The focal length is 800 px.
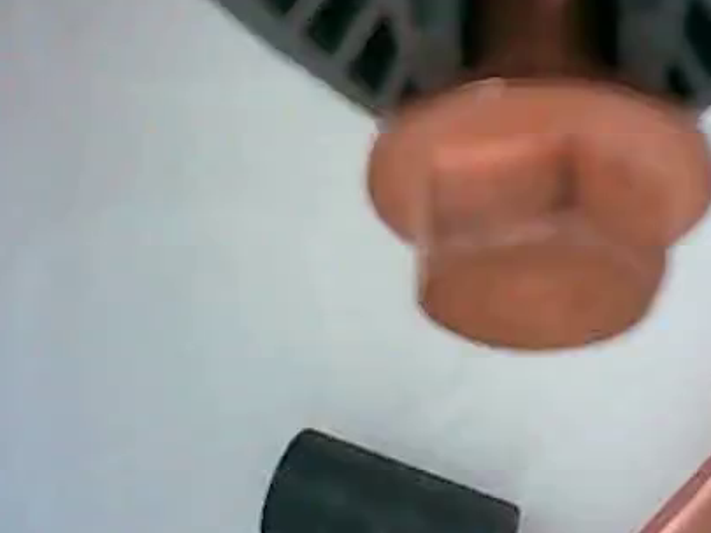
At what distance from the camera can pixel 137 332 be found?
23.6 cm

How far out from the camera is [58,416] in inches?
9.14

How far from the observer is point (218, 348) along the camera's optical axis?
0.790ft

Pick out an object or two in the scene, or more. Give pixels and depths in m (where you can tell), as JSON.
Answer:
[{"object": "copper bolt", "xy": [538, 216], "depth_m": 0.068}, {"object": "loose black sleeve", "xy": [388, 521]}]

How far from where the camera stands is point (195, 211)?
23.8 cm

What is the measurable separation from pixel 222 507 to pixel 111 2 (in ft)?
0.506

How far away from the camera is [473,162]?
68mm

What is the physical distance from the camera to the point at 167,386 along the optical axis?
0.238m

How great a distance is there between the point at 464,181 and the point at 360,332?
183mm

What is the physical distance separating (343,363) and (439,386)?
3.2cm

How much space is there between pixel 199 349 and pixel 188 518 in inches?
2.05

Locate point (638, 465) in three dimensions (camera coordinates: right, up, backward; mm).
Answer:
(93, -66, -269)

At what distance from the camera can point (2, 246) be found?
0.746ft

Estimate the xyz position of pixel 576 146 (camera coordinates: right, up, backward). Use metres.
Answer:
(0.018, 0.010, -0.067)

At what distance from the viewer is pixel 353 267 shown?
0.248 meters
